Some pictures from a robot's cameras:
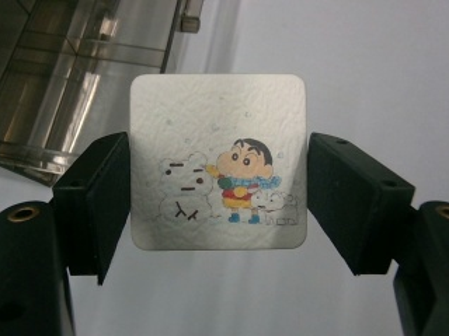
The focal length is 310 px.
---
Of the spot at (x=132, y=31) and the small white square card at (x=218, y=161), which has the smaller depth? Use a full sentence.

Of the spot at (x=132, y=31) and the small white square card at (x=218, y=161), nearest the camera position is the small white square card at (x=218, y=161).

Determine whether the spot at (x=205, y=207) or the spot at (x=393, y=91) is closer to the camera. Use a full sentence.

When the spot at (x=205, y=207) and the spot at (x=393, y=91) are compared by distance to the camera, the closer is the spot at (x=205, y=207).

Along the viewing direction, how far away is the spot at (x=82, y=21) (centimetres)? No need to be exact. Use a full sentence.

The camera is separated from the spot at (x=82, y=21) by 20 centimetres.

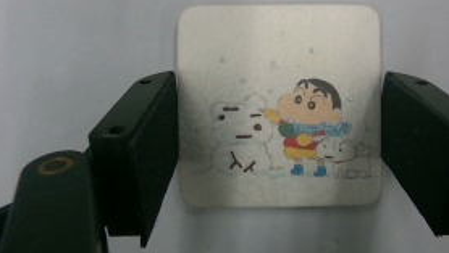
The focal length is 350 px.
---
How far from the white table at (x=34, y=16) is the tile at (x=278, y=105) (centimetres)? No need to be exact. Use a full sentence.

The distance separating the tile at (x=278, y=105) and the white table at (x=34, y=16) is roughly 8 centimetres.

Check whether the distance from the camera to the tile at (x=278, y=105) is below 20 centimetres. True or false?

true

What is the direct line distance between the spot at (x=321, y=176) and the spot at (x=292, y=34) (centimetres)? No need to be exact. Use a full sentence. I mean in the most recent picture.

The direct distance between the spot at (x=321, y=176) and the spot at (x=292, y=34) works out to 4 centimetres.

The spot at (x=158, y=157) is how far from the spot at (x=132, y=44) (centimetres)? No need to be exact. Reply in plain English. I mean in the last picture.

Straight-line distance, the spot at (x=132, y=44) to the spot at (x=158, y=157): 4 centimetres.

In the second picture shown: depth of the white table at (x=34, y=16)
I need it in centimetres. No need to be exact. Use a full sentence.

Measured from the camera, the white table at (x=34, y=16) is 11 centimetres away.

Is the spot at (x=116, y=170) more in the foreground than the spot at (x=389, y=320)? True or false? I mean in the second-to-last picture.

true

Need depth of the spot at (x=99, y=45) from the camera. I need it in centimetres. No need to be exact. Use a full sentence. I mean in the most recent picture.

The spot at (x=99, y=45) appears at a camera distance of 11 centimetres.

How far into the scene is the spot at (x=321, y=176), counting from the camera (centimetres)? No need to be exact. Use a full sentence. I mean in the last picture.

The z-distance from the camera to the spot at (x=321, y=176) is 10 centimetres.

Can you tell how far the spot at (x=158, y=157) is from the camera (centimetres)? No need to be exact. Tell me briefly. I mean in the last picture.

The depth at the spot at (x=158, y=157) is 8 centimetres.

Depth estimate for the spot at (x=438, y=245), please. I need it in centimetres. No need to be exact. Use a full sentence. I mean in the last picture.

In camera coordinates, the spot at (x=438, y=245) has a depth of 10 centimetres.

